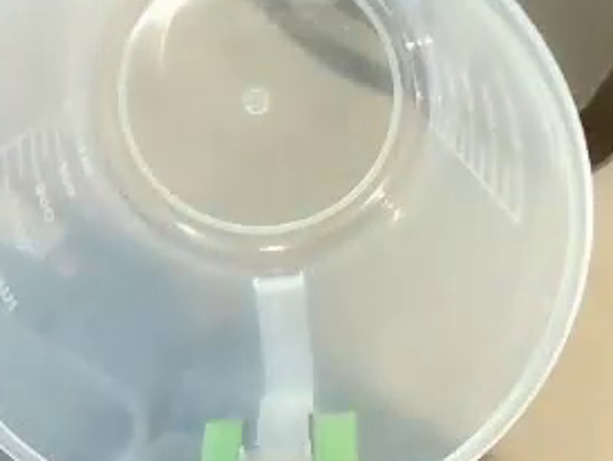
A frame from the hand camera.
**Question:** Guess how far point 227,153 is from the lens.
A: 41.0 cm
B: 20.7 cm
**Answer:** B: 20.7 cm

**Question:** Could you estimate how much farther point 193,173 is from the camera than point 43,441?
A: 22.5 cm
B: 14.0 cm
C: 8.7 cm
**Answer:** C: 8.7 cm

**Question:** Need depth of point 189,166 from the camera.
A: 40.4 cm
B: 20.7 cm
C: 78.9 cm
**Answer:** B: 20.7 cm

**Question:** What's the spatial distance between point 189,166 and point 193,173?
**Answer:** 0.2 cm.

**Question:** Depth to point 25,359, please.
A: 18.9 cm
B: 13.2 cm
**Answer:** B: 13.2 cm

**Question:** What's the distance from my viewpoint to point 177,66?
A: 9.9 cm
B: 19.8 cm
C: 5.0 cm
**Answer:** B: 19.8 cm

